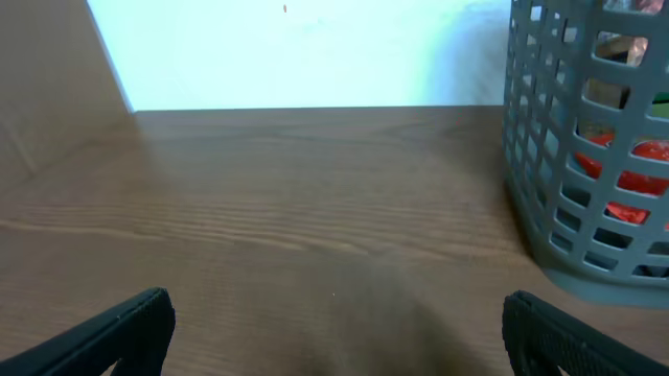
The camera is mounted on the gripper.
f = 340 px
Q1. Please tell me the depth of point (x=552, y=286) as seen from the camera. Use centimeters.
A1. 27.4 centimeters or so.

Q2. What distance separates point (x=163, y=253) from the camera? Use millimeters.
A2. It's roughly 343 millimeters from the lens.

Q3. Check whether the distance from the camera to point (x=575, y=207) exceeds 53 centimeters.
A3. No

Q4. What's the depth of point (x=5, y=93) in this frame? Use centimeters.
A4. Somewhere near 47.4 centimeters.

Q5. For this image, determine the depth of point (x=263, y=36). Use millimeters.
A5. It's roughly 569 millimeters from the lens.

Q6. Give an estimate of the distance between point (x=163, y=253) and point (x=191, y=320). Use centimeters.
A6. roughly 9.8 centimeters

